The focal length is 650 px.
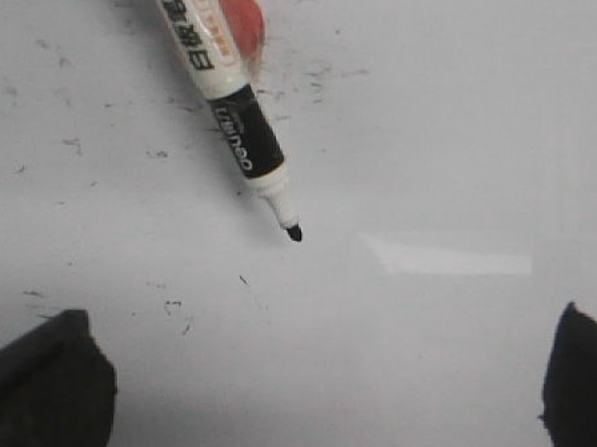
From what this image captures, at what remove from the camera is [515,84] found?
0.715 ft

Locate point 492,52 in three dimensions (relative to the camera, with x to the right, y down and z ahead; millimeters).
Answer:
(64, -56, 212)

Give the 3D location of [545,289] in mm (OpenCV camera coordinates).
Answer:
(102, 27, 266)

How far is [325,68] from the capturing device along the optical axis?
0.703 feet

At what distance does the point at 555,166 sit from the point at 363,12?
9.2 cm

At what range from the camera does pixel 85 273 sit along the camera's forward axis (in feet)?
0.842

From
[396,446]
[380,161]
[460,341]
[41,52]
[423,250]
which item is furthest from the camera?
[396,446]

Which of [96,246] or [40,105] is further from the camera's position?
[96,246]

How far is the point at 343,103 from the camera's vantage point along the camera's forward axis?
0.724ft

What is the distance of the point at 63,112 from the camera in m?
0.222

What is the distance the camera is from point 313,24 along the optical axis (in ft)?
0.679

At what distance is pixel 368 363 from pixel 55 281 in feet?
0.435

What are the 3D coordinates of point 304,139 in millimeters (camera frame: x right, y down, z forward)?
(2, -30, 228)

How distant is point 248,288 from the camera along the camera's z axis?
0.262 metres

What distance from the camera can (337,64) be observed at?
0.214 meters

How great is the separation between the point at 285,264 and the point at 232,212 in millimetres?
31

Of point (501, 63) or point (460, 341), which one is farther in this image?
point (460, 341)

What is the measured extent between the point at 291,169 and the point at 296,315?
6.8 cm

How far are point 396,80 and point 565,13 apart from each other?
0.057m

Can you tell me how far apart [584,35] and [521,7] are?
2.4 centimetres

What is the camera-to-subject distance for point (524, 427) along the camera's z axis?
1.016 feet

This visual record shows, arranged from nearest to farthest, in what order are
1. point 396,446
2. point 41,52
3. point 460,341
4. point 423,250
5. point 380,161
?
point 41,52
point 380,161
point 423,250
point 460,341
point 396,446

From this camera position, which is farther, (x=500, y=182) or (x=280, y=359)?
(x=280, y=359)
